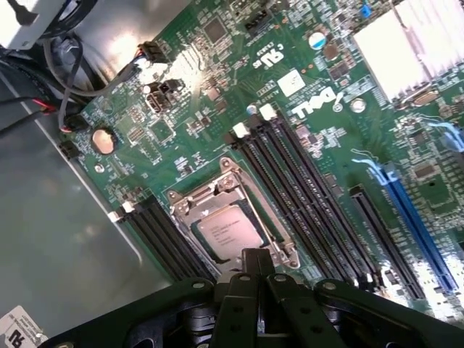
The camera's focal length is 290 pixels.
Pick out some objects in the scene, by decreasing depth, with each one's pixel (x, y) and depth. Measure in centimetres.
black expansion slot: [151, 222]; 24.2 cm
silver CPU processor: [228, 214]; 21.2 cm
black cable: [35, 115]; 20.7 cm
black memory slot: [290, 214]; 20.0 cm
black memory slot: [319, 225]; 20.0 cm
black cable: [70, 81]; 19.7 cm
black memory slot: [307, 169]; 18.6 cm
black memory slot: [362, 202]; 18.0 cm
black cable: [128, 70]; 17.9 cm
green motherboard: [276, 125]; 17.5 cm
blue expansion slot: [388, 178]; 16.5 cm
black cable: [57, 27]; 15.3 cm
black cable: [23, 16]; 11.8 cm

